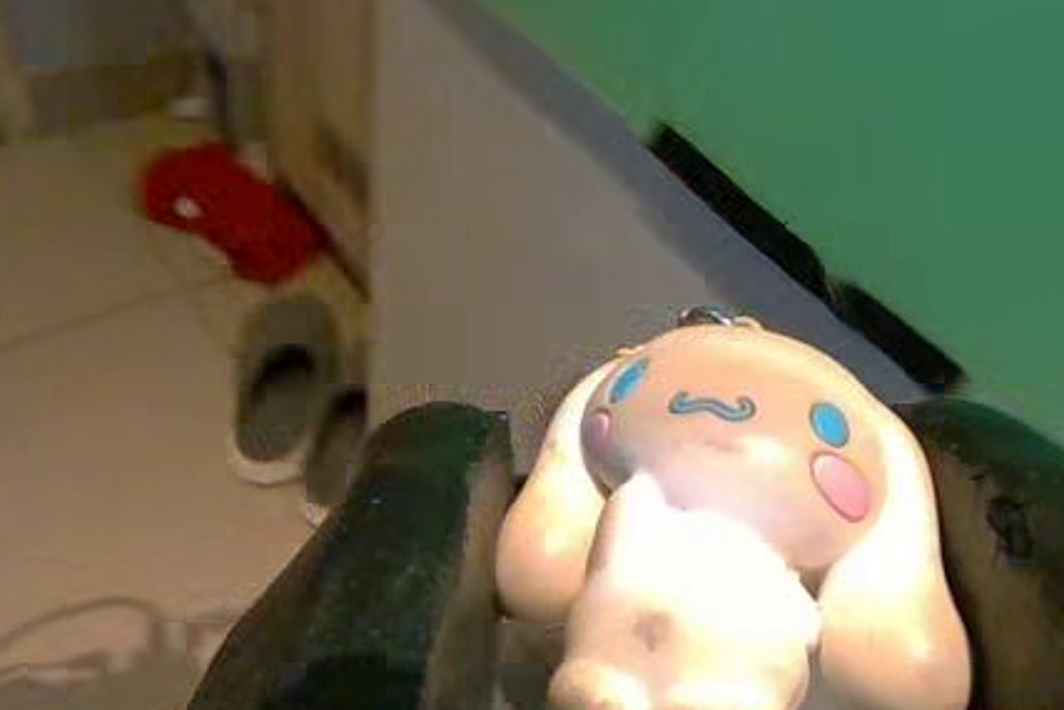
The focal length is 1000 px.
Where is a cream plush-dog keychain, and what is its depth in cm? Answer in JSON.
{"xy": [721, 519], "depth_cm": 7.7}
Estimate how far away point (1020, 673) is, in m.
0.070
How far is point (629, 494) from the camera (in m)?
0.080
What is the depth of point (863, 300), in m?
0.329
